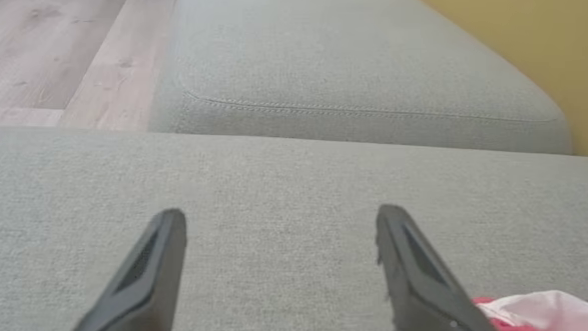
**Question:** Who's closer to the camera, point column 128, row 168 or point column 75, row 39?
**Answer:** Point column 128, row 168 sits closer.

**Question:** How far is it from point column 497, row 135 over to point column 102, row 206? Use mm.
**Answer:** Around 505 millimeters.

**Question:** Along the camera's viewing axis, how much farther is point column 298, row 99 than point column 198, row 298? Use mm.
**Answer:** 339 millimeters.

**Question:** Tell me the distance from the viewpoint to point column 497, row 135. Use mm.
**Answer:** Somewhere near 629 millimeters.

**Question:** Estimate, in the real 3D scene, the distance from point column 298, row 99 to point column 128, row 168. Use mm.
**Answer:** It comes to 278 millimeters.

**Question:** the depth at point column 129, row 14? Use mm.
**Answer:** 1950 millimeters.

